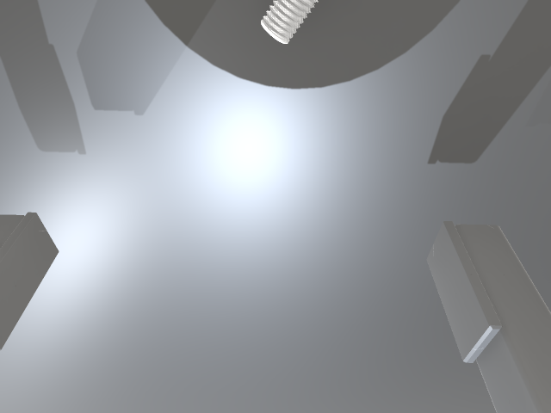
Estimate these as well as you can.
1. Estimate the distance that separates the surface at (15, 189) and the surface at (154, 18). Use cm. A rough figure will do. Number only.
8
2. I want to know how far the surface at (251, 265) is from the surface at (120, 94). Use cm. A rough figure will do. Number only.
8
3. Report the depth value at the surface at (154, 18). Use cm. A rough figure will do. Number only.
9
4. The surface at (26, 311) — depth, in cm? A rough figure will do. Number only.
17
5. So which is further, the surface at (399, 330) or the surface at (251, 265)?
surface at (399, 330)
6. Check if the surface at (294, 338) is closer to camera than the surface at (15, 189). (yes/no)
no
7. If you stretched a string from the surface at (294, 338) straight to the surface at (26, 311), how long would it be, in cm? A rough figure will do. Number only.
13
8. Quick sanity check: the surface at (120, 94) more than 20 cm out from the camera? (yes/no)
no
